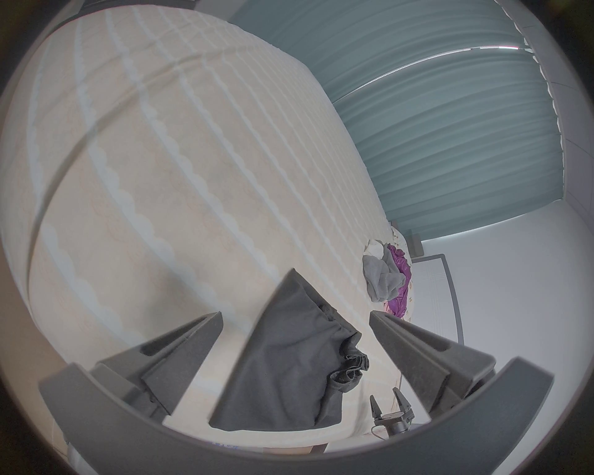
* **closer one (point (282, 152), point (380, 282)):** Point (282, 152)
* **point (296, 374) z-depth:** 7 in
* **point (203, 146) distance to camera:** 7 in
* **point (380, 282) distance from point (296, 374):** 16 in
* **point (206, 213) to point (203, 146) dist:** 4 in
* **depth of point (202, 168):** 7 in
